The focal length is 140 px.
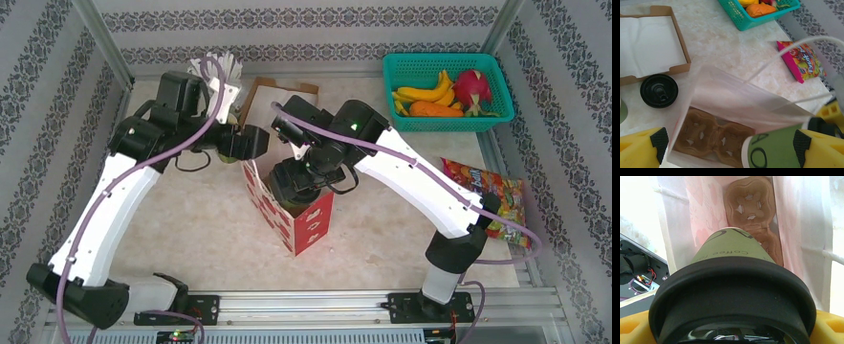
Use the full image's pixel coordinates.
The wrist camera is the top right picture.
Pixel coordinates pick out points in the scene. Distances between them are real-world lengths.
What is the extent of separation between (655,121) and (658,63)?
163 millimetres

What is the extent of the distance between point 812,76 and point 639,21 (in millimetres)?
693

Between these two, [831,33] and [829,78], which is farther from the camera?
[829,78]

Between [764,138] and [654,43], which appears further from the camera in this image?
[654,43]

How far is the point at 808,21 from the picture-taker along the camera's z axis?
66.2 centimetres

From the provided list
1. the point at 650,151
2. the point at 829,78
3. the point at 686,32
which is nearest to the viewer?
the point at 650,151

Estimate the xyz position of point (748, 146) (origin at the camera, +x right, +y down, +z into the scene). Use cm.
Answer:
(2.8, 9.0, 20.2)

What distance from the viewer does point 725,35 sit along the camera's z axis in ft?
1.790

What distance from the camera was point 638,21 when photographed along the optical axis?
16.44 inches

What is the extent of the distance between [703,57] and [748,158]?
0.365m

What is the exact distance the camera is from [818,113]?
0.184m

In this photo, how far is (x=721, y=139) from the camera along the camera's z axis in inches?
14.77

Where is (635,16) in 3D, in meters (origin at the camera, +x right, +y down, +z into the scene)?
(-0.291, -0.210, 0.419)

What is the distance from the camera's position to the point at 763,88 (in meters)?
0.523

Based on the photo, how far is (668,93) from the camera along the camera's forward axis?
1.236 ft

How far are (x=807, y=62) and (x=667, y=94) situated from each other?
0.553m

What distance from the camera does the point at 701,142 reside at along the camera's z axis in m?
0.364
